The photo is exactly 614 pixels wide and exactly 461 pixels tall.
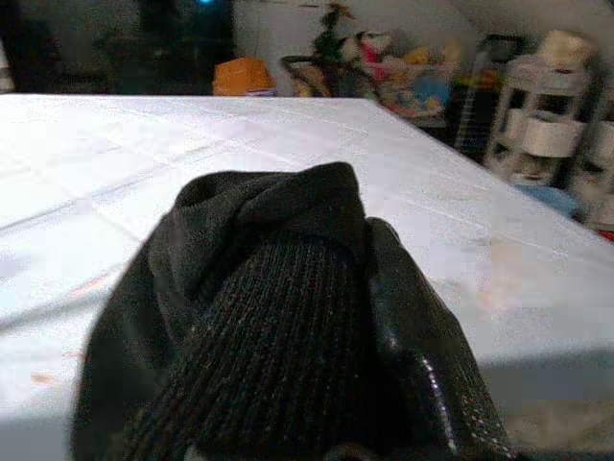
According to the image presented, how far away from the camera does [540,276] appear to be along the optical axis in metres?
0.278

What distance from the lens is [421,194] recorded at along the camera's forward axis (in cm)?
39.7

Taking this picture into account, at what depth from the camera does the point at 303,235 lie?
0.075 meters

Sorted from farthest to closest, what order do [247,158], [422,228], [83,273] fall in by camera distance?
[247,158] → [422,228] → [83,273]

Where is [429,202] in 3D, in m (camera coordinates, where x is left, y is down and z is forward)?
(-0.120, -0.023, 0.381)

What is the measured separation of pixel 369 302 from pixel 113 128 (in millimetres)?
589

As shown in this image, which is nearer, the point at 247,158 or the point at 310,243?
the point at 310,243

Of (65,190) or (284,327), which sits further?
(65,190)

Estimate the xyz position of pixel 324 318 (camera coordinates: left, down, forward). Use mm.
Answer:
(-3, 15, 61)

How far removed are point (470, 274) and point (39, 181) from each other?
0.389 metres

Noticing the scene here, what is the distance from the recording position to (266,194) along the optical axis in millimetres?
78

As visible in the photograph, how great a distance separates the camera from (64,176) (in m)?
0.389

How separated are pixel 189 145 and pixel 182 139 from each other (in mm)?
33

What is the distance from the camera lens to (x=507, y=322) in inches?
9.12

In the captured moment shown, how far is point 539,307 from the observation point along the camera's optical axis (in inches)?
9.69

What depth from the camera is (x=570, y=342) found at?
8.72 inches

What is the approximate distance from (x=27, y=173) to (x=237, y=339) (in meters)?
0.431

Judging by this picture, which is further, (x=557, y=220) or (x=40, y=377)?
(x=557, y=220)

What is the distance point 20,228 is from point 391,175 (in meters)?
0.350

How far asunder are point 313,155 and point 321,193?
0.423m

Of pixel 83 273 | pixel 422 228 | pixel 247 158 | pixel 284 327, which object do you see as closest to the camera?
pixel 284 327

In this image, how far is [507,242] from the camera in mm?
320

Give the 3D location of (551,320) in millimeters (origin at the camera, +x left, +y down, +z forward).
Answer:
(-148, 57, 236)
